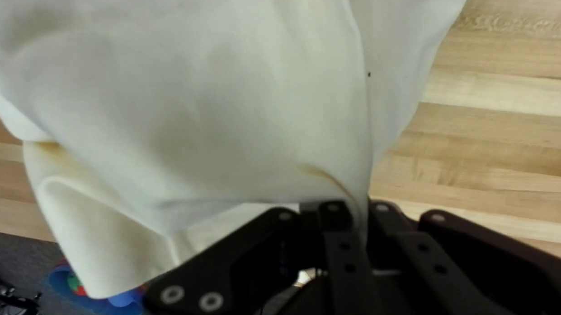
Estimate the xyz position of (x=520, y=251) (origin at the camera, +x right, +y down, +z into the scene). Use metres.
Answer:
(0.073, 0.029, 0.102)

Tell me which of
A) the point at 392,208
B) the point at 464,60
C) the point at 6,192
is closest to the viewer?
the point at 392,208

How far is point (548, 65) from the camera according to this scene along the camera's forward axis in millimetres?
204

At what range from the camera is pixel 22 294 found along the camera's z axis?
3.914 meters

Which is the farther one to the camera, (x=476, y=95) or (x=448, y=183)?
(x=448, y=183)

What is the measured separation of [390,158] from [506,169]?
8.8 cm

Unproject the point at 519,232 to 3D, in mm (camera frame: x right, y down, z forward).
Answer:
(218, 68, 303)

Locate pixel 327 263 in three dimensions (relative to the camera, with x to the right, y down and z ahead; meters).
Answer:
(0.012, 0.028, 0.089)

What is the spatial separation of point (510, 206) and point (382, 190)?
10.7 cm

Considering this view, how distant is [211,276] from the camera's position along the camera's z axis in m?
0.089

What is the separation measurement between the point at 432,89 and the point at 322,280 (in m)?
0.184

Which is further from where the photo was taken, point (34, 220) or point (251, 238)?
point (34, 220)

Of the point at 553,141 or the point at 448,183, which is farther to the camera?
the point at 448,183

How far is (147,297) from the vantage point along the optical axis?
79mm

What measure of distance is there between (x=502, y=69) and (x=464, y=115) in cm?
3.8

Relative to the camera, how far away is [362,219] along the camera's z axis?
0.133 meters

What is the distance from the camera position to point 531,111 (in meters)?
0.226

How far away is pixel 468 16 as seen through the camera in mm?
193

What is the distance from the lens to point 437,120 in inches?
9.54

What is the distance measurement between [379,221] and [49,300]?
490.9cm

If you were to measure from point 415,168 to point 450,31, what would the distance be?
0.115 meters

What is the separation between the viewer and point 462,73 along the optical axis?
0.709 feet

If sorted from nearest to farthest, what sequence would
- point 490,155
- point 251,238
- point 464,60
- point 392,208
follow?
point 251,238 < point 392,208 < point 464,60 < point 490,155
